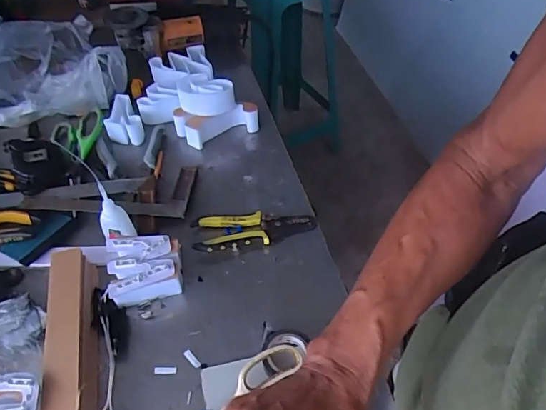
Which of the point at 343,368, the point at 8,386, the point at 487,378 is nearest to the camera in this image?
the point at 487,378

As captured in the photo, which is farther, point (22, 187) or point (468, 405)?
point (22, 187)

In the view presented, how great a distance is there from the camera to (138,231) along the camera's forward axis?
25.26 inches

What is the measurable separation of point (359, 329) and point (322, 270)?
0.882ft

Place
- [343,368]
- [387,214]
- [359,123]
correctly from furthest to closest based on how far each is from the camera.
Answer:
1. [359,123]
2. [387,214]
3. [343,368]

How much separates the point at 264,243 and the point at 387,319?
1.020ft

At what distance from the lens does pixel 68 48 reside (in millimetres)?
870

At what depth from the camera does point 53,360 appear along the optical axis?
0.50 m

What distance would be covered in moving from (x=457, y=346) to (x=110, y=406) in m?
0.35

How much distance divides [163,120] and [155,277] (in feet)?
1.21

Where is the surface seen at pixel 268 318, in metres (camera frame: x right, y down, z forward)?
(-0.006, 0.138, 0.553)

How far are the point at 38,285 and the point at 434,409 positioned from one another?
52.4 centimetres

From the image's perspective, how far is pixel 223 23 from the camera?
3.206 ft

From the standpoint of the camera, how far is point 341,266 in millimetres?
1456

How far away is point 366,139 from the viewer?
2007 millimetres

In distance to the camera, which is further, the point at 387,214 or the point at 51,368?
the point at 387,214

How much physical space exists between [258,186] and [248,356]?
28.0 centimetres

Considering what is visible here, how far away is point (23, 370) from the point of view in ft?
1.64

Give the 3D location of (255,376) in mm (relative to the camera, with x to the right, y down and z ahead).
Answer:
(-19, 184, 488)

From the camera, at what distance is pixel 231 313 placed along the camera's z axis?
56.5cm

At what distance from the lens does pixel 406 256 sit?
36.7 centimetres

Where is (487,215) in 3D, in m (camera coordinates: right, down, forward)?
(0.174, 0.009, 0.387)

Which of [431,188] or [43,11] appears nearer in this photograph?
[431,188]
